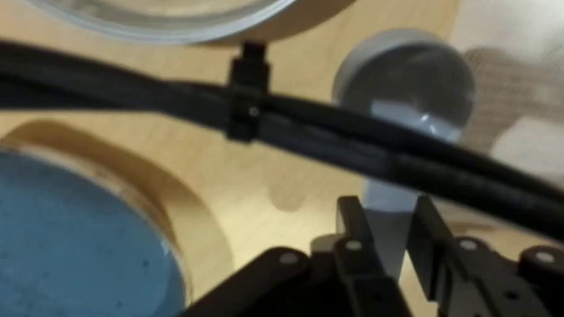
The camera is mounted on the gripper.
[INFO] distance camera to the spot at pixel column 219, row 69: 0.240 meters
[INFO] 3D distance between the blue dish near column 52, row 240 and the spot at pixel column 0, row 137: 0.073 meters
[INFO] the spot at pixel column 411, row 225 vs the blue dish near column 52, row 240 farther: the blue dish near column 52, row 240
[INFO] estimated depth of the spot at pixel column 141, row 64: 0.245 meters
